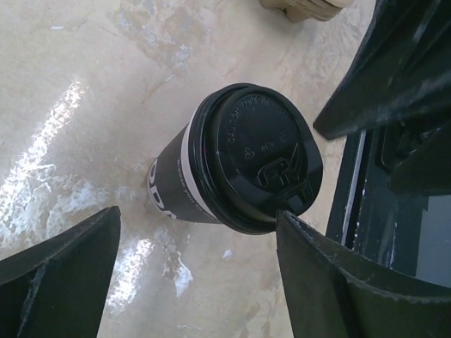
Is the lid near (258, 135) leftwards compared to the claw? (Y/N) N
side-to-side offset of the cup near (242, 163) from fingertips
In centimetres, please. 2.3 centimetres to the right
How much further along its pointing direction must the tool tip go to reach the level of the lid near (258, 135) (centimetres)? about 5.6 centimetres
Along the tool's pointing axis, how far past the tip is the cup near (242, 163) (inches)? about 1.5 inches
